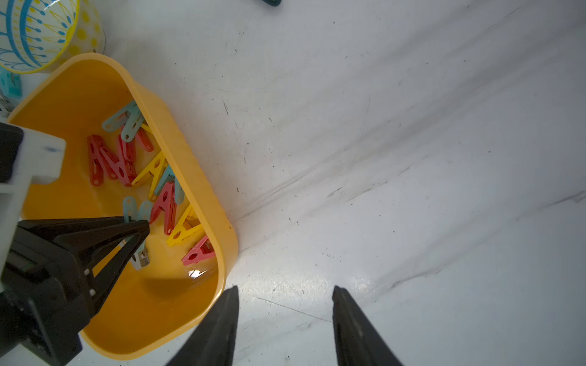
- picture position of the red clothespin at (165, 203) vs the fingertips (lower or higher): higher
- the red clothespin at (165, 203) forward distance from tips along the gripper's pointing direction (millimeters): 130
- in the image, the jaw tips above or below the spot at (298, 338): above
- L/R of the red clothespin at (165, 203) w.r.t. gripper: left
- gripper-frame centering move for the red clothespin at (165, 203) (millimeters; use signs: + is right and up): [-136, -33]
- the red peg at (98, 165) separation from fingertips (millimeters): 285
